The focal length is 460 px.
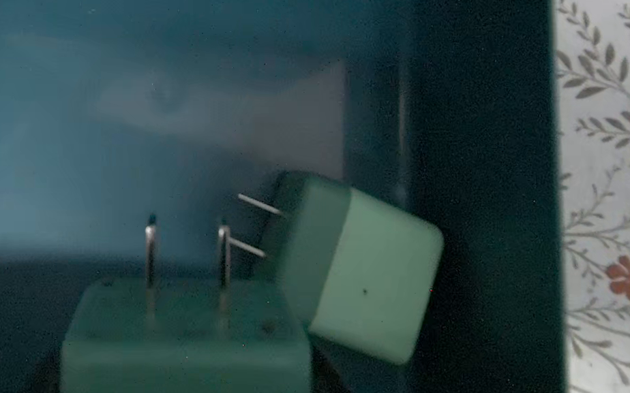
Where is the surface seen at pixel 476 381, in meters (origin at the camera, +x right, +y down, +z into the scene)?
(0.041, 0.045, 0.153)

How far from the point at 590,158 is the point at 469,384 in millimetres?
98

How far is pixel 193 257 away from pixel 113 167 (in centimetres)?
3.9

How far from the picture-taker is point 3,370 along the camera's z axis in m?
0.14

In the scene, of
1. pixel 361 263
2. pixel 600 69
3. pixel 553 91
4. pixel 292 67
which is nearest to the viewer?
pixel 553 91

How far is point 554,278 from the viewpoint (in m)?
0.13

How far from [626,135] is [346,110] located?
109 millimetres

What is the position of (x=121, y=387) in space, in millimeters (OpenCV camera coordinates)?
(-28, 26, 67)

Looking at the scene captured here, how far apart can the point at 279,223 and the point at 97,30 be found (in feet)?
0.29

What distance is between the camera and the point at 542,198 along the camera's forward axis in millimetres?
127

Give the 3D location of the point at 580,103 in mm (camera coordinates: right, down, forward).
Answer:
(97, -35, 202)

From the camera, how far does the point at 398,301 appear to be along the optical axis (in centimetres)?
14.9

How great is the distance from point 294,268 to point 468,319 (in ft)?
0.17

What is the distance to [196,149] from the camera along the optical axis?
0.15m

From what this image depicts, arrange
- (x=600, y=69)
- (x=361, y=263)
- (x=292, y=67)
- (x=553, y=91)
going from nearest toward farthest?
(x=553, y=91) < (x=361, y=263) < (x=292, y=67) < (x=600, y=69)

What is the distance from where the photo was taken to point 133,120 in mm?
148

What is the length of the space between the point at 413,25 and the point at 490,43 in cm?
4.2

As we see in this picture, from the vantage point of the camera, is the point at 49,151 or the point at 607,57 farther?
the point at 607,57

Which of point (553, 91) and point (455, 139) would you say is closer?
point (553, 91)

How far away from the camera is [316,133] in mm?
169

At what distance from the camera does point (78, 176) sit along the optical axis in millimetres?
143

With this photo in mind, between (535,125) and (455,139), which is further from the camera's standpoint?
(455,139)

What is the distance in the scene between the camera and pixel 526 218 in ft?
0.44
